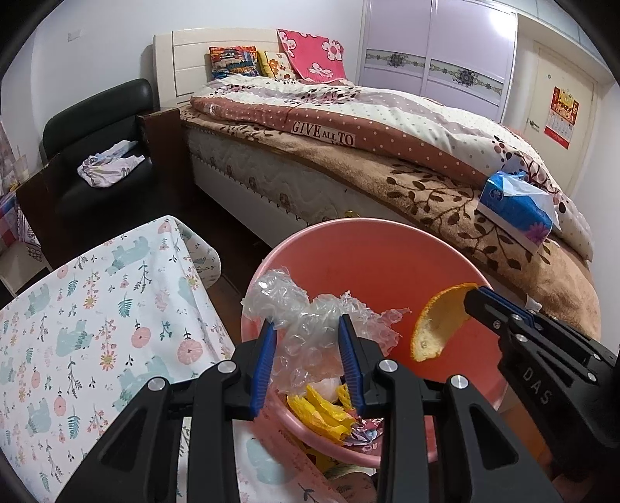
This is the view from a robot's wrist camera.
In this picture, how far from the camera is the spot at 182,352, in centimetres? 15.8 centimetres
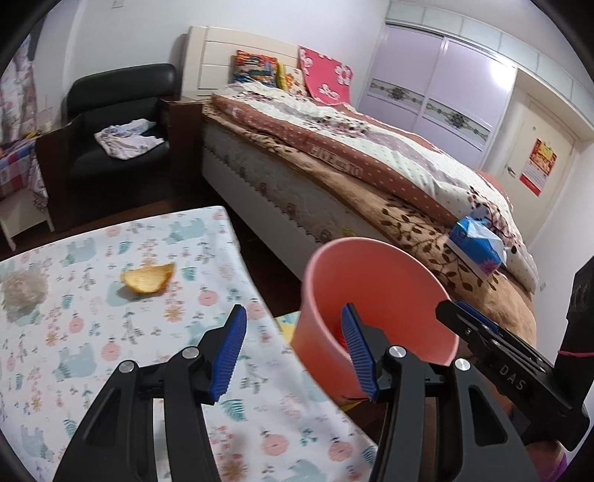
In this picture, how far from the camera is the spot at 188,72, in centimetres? 110.2 centimetres
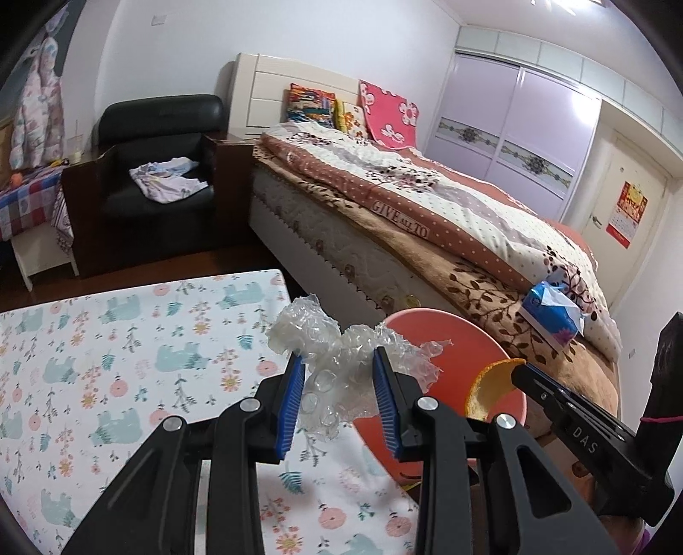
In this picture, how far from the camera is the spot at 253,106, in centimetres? 134.1 centimetres
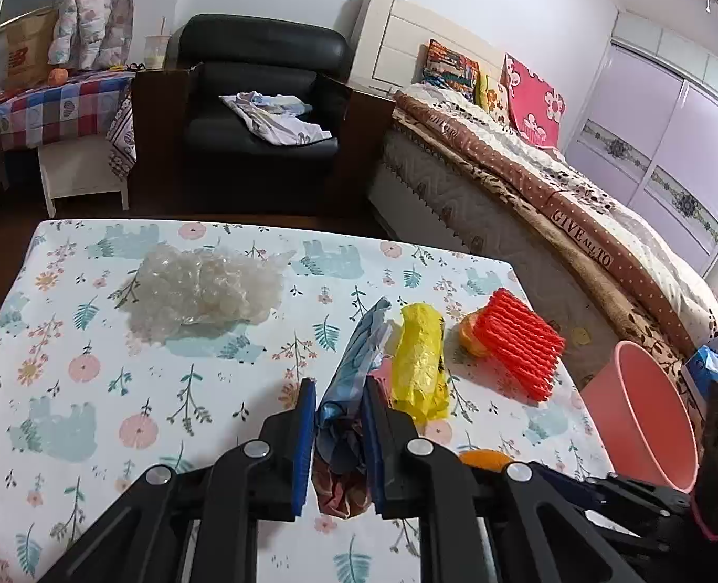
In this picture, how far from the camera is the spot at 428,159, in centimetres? 98.3 centimetres
